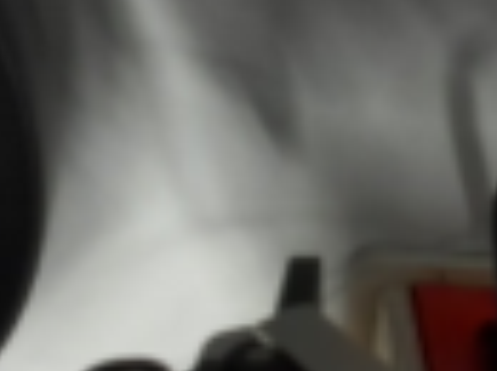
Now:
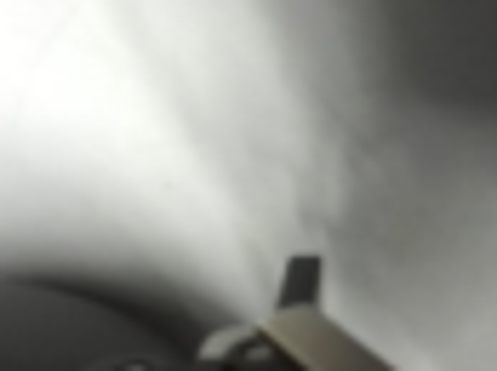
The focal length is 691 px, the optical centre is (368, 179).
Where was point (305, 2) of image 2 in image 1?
out of view
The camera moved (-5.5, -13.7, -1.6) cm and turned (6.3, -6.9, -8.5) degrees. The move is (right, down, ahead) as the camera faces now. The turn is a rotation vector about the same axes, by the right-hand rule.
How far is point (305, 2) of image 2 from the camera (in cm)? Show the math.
In image 1: out of view, so can't triangulate
Depth by eye ≈ 15.9 cm
